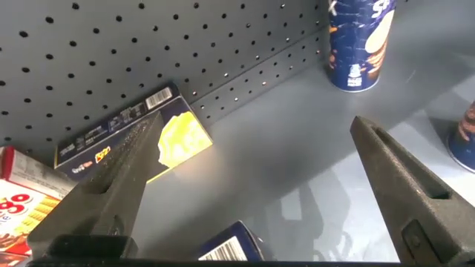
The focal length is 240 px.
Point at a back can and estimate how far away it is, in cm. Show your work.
Pixel: (359, 44)
Opposite edges: (329, 43), (386, 47)
Size in the image = sqrt((386 - 329)^2 + (47 - 43)^2) = 57 px
True size: about 6.5 cm
Distance = focal length * true size / size in the image = 240 * 6.5 / 57 = 27.4 cm
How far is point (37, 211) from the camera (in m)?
0.273
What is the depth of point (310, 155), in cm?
30.8
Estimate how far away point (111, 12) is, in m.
0.228
